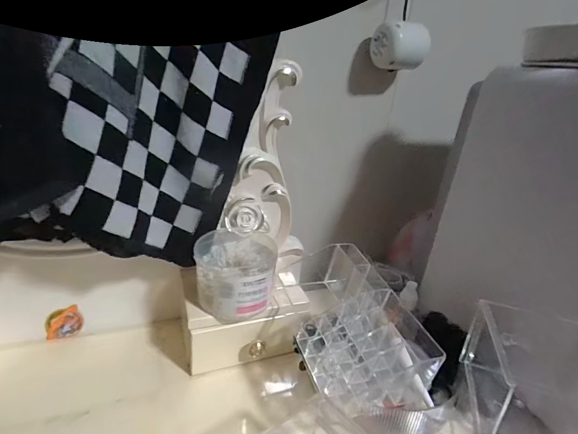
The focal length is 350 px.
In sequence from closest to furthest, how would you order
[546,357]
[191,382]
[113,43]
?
[113,43], [546,357], [191,382]

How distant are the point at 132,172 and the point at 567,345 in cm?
53.3

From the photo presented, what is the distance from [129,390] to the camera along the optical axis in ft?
1.51

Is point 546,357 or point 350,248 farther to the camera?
point 350,248

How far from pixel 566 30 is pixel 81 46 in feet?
1.81

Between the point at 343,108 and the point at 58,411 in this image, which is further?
the point at 343,108

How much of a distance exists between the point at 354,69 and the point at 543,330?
1.531ft

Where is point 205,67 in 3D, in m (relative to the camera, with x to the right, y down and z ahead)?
(-0.099, -0.176, 0.414)

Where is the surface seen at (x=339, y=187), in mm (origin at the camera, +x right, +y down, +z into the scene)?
(103, -60, 710)

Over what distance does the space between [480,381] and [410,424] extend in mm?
101

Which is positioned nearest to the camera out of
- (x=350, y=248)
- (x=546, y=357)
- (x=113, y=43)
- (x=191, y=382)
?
(x=113, y=43)

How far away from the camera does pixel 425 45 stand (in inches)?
21.32

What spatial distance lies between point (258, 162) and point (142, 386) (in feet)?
1.15

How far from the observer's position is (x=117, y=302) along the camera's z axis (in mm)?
564

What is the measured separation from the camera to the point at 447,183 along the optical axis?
0.58 metres

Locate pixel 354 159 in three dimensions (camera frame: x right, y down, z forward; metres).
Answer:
(0.126, -0.111, 0.679)

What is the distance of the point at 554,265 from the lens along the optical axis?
1.466 feet

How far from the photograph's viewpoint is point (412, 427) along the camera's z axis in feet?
1.44

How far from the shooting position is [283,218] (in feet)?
1.99

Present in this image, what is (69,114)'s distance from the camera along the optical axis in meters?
0.35

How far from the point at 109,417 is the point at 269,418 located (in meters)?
0.20

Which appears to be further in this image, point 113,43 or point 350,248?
point 350,248

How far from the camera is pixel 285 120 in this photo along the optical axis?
521 mm
